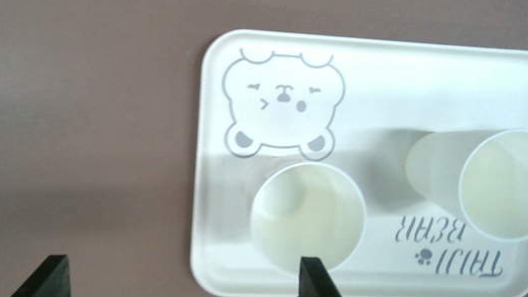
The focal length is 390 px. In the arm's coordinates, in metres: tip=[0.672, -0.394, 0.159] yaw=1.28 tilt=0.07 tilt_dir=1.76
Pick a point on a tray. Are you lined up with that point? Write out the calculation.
Tray: pixel (216, 186)
Spot straight below the gripper: (183, 194)
Gap right in the image ≈ 0.026 m
Gap up in the image ≈ 0.006 m
Image right, in the arm's axes = (cos(yaw), sin(yaw)) = (cos(1.28), sin(1.28)) = (0.287, 0.958)
Image up, in the arm's axes = (-sin(yaw), cos(yaw)) = (-0.958, 0.287)
Move = gap right · image right + gap up · image up = 0.026 · (0.287, 0.958) + 0.006 · (-0.958, 0.287) = (0.002, 0.027) m
Goal = tip + move = (0.672, -0.394) + (0.002, 0.027) = (0.674, -0.367) m
Distance to move = √(0.002² + 0.027²) = 0.027 m
Lined up (within 0.02 m)? 0.027 ≥ 0.02, so no
